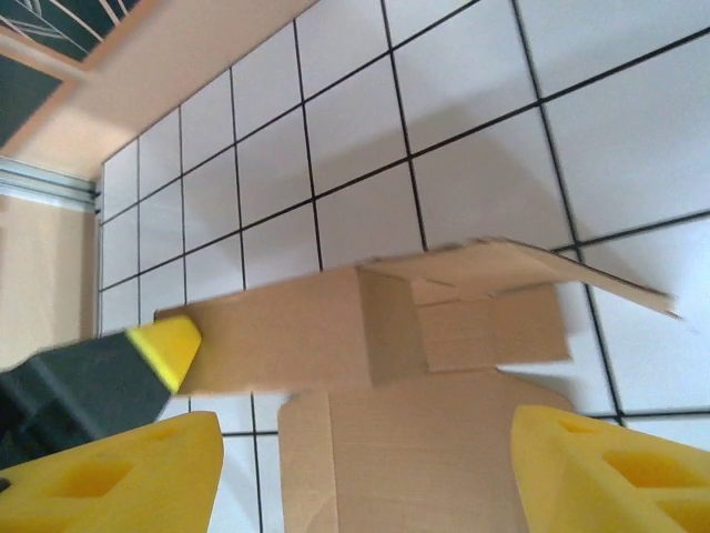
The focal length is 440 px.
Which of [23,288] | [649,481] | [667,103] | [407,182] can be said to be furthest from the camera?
[23,288]

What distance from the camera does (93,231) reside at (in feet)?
2.400

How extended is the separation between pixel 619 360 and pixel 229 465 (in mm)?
351

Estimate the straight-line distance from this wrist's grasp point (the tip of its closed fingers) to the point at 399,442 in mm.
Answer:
245

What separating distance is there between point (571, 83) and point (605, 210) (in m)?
0.087

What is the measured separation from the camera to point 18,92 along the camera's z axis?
50.1 centimetres

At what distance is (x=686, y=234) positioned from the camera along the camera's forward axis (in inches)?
9.25

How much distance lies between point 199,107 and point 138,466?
1.757ft

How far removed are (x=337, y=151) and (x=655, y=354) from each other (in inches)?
11.00

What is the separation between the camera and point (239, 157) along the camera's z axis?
470mm

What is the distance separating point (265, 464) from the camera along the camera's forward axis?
0.393 m

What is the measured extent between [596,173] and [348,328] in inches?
7.62

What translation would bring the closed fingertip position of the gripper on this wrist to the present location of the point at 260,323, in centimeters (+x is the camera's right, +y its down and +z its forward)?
(-4.5, -1.0, 10.7)

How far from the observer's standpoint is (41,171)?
0.660m

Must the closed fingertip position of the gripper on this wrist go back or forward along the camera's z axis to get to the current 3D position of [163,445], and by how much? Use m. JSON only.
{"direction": "back", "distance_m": 0.019}

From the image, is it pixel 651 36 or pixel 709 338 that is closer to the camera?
pixel 709 338

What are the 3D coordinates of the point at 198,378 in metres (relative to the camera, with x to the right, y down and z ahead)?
(-0.080, 0.054, 0.222)

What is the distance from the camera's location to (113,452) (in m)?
0.073

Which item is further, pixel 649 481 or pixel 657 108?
pixel 657 108

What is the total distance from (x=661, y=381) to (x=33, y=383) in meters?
0.299

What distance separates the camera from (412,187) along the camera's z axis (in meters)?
0.340

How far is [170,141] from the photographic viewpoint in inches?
21.86

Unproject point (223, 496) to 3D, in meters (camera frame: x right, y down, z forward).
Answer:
(-0.127, 0.218, 0.421)

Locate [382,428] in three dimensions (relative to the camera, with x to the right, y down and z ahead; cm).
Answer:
(2.1, 11.8, 32.9)

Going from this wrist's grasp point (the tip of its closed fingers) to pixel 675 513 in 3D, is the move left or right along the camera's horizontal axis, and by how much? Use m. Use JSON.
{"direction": "right", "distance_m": 0.038}

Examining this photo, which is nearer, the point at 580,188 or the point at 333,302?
the point at 333,302

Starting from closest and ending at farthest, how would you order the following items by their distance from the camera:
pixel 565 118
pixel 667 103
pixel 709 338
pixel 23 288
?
pixel 709 338, pixel 667 103, pixel 565 118, pixel 23 288
